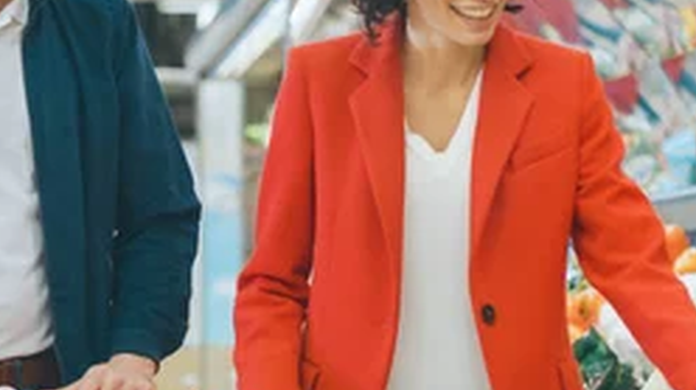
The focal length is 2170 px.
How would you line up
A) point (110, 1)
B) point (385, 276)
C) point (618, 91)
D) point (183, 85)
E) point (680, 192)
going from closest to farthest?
point (385, 276)
point (110, 1)
point (680, 192)
point (618, 91)
point (183, 85)

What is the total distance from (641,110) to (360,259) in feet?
13.3

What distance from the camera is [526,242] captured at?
2.47 metres

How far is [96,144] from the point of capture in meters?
2.84

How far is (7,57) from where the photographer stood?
280 centimetres

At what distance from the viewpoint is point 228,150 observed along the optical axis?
11.0 metres

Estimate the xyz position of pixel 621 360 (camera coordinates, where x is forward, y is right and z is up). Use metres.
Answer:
(4.25, 0.53, -0.32)

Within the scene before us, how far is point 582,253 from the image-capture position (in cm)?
256

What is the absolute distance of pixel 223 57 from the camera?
1036 cm

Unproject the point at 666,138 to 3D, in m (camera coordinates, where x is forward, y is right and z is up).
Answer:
(6.24, 0.91, 0.16)

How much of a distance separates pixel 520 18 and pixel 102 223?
160 inches

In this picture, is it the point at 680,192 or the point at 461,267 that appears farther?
the point at 680,192

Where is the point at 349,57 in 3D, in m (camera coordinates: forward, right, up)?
(2.58, 0.00, 0.16)

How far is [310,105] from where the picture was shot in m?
2.56

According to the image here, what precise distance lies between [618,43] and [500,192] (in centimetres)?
390

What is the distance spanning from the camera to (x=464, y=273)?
2.48 metres

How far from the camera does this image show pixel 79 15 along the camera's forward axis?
9.44ft

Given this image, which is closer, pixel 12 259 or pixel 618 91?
pixel 12 259

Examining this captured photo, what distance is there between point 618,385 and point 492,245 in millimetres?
1709

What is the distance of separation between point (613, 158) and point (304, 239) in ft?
1.24

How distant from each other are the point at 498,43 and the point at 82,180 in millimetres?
614

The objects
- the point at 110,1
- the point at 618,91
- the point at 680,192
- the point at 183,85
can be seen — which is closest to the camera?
the point at 110,1

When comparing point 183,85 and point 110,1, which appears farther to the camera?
point 183,85
